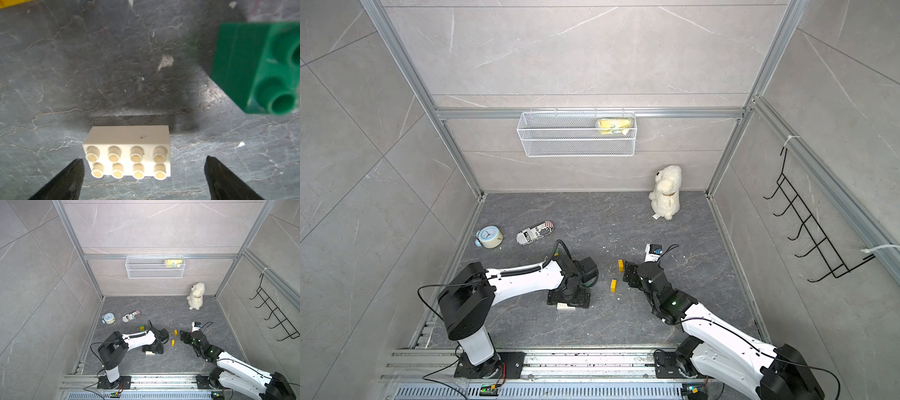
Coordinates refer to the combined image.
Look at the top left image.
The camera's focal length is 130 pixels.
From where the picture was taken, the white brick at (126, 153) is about 94 mm away.
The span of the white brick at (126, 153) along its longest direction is 60 mm.
